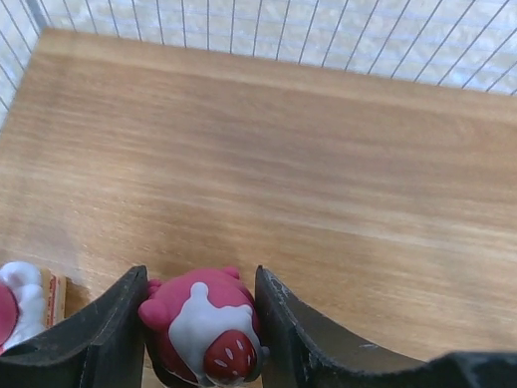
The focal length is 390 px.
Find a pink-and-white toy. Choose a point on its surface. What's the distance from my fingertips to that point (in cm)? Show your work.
Where the fingertips would meet: pixel (202, 274), depth: about 14.9 cm
Pink-and-white toy: pixel (199, 316), depth: about 11.4 cm
Ahead = object depth - fingertip depth = 11.4 - 14.9 = -3.5 cm
Right of the fingertips: about 0.0 cm
Down from the fingertips: about 0.8 cm
Straight-line distance = sqrt(ahead^2 + right^2 + down^2) = sqrt((-3.5)^2 + 0.0^2 + 0.8^2) = 3.6 cm
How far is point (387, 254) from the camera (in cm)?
18.2
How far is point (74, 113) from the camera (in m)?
0.209
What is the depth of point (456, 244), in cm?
18.3
